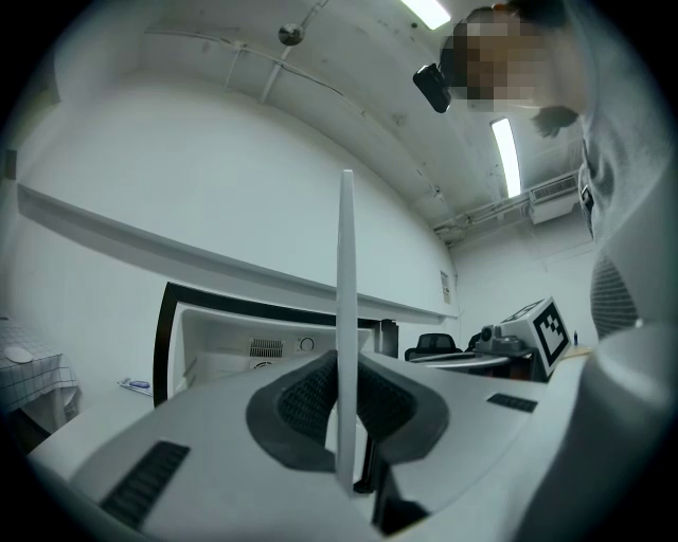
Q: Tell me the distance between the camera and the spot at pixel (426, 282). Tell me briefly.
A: Maybe 6.9ft.
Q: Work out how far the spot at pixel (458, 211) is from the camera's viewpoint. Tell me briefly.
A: 8.4ft, roughly.
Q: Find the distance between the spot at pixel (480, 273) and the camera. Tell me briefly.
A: About 8.6ft from the camera.
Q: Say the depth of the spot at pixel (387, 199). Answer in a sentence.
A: Its depth is about 6.5ft.
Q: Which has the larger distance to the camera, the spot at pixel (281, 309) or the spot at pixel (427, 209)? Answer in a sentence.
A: My answer is the spot at pixel (427, 209).
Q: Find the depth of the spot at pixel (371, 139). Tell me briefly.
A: 5.2ft or so.
